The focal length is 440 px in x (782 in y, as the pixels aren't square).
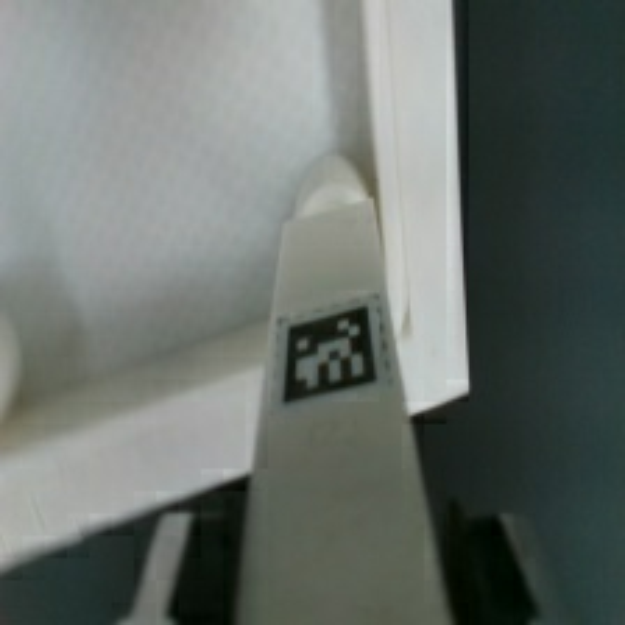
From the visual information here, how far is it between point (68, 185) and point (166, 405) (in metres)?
0.067

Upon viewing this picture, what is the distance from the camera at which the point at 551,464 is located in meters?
0.224

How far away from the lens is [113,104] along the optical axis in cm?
18.0

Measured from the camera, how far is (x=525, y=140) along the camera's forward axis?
186mm

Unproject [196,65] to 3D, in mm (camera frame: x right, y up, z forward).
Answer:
(-48, 55, 177)

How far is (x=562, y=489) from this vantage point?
0.747 feet

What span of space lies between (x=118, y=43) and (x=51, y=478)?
109mm

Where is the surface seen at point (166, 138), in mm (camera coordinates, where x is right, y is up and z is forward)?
(-63, 40, 184)

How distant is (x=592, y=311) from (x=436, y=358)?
84 millimetres

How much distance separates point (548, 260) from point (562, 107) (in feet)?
0.125

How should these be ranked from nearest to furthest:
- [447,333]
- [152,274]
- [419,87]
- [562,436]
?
[419,87], [447,333], [152,274], [562,436]

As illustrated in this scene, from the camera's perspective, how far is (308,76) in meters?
0.178

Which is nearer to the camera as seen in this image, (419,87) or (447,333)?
(419,87)

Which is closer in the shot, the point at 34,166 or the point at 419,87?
the point at 419,87

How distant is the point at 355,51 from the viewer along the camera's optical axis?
6.93 inches

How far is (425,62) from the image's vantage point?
0.151 m

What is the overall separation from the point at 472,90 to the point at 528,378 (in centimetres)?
8.5

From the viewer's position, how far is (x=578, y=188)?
0.190 m

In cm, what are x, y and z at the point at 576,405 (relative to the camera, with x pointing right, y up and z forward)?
(12.6, -2.7, 21.6)

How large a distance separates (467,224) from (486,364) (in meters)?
0.042

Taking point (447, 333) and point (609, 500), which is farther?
point (609, 500)

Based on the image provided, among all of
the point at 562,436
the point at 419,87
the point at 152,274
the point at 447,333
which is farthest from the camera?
the point at 562,436

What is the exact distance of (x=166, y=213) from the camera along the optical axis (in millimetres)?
191
